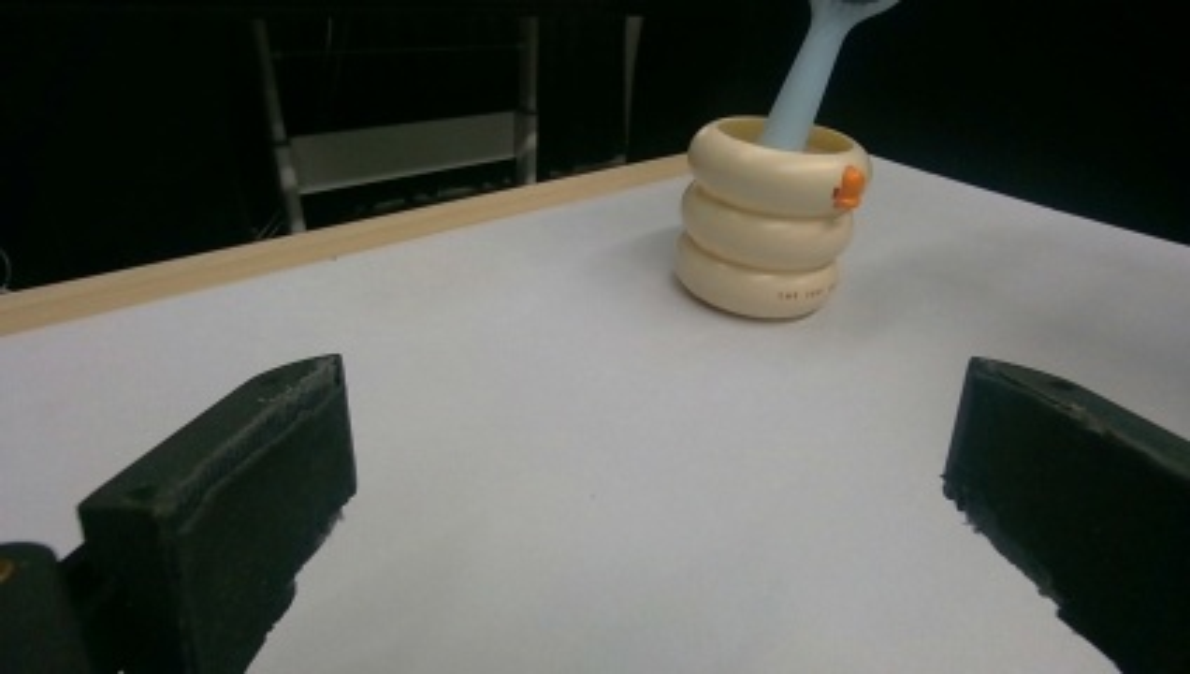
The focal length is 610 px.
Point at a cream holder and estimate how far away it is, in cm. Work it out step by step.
Pixel: (770, 200)
Edges: (683, 208), (850, 230)
Apparent size = √((850 − 683)² + (230 − 208)²) = 168 px
Actual size ≈ 9.4 cm
Depth = focal length × actual size ÷ apparent size = 610 × 9.4 ÷ 168 = 34.1 cm
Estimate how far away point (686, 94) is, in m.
1.520
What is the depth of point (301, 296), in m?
0.346
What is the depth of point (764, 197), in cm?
31.9
